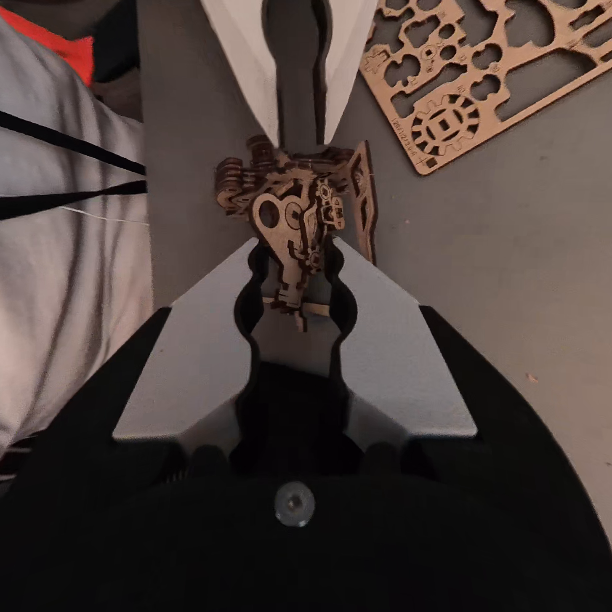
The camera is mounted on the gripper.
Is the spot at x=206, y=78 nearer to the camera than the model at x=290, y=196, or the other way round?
The model at x=290, y=196

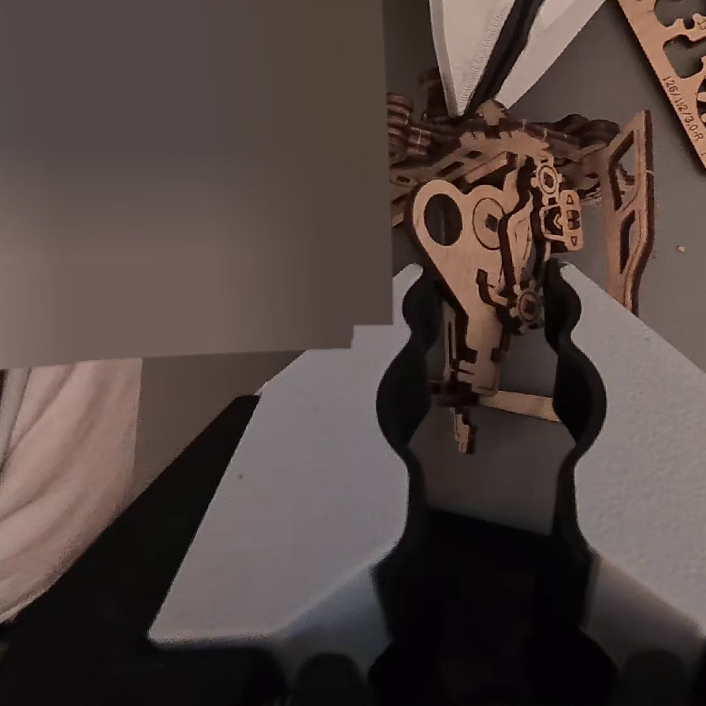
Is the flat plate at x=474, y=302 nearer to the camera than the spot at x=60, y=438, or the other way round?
The flat plate at x=474, y=302

